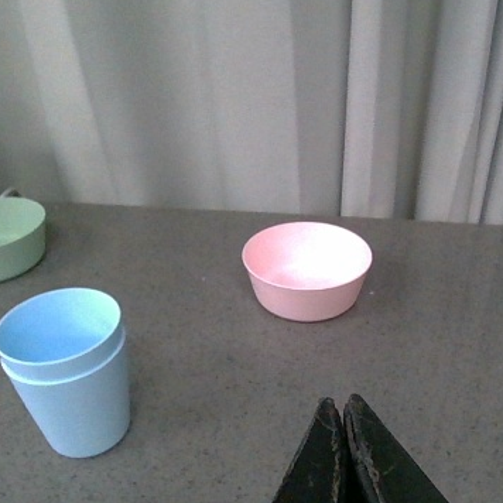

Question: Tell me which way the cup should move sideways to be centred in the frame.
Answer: right

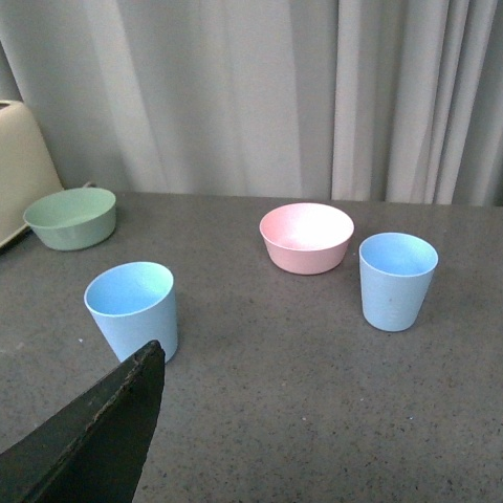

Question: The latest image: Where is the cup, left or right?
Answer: right

